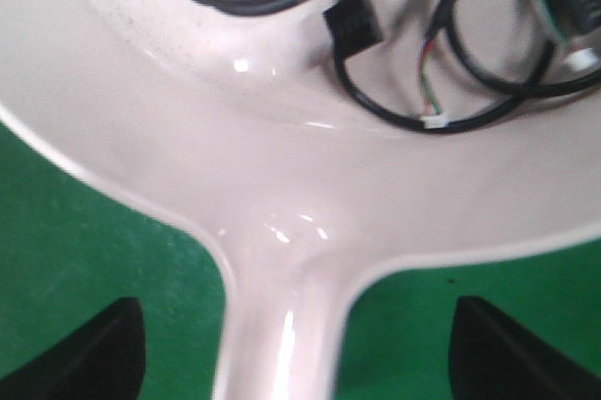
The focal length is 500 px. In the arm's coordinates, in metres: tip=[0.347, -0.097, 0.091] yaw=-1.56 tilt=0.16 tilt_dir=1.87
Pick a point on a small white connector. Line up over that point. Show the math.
Small white connector: pixel (580, 60)
Where the gripper would land: (304, 320)
Offset right in the picture ~ 0.072 m
Offset up in the picture ~ 0.056 m
Picture right, in the arm's axes = (cos(yaw), sin(yaw)) = (cos(-1.56), sin(-1.56)) = (0.011, -1.000)
Picture up, in the arm's axes = (-sin(yaw), cos(yaw)) = (1.000, 0.011)
Move = offset right * picture right + offset up * picture up = 0.072 * (0.011, -1.000) + 0.056 * (1.000, 0.011) = (0.057, -0.071) m
Target = tip + move = (0.347, -0.097) + (0.057, -0.071) = (0.404, -0.168) m
Distance to move = sqrt(0.057**2 + (-0.071)**2) = 0.091 m
Already lined up (within 0.02 m)? 0.091 >= 0.02, so no
